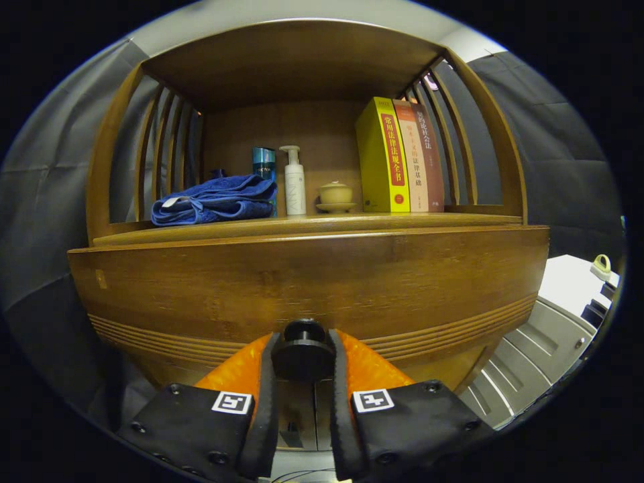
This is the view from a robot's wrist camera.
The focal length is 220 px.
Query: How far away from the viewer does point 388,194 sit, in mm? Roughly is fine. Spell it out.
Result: Three hundred seventy-eight millimetres
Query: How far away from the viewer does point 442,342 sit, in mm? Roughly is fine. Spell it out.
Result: One hundred sixty-five millimetres
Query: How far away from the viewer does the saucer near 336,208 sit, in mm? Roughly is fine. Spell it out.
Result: Four hundred sixty-six millimetres
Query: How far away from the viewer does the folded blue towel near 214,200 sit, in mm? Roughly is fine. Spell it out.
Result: Two hundred sixty-five millimetres
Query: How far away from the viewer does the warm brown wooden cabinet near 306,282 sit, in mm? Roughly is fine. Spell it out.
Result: One hundred forty-nine millimetres
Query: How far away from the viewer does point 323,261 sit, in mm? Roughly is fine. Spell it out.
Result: One hundred forty-eight millimetres
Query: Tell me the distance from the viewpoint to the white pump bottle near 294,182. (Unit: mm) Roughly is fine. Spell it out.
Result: Four hundred seventy-eight millimetres
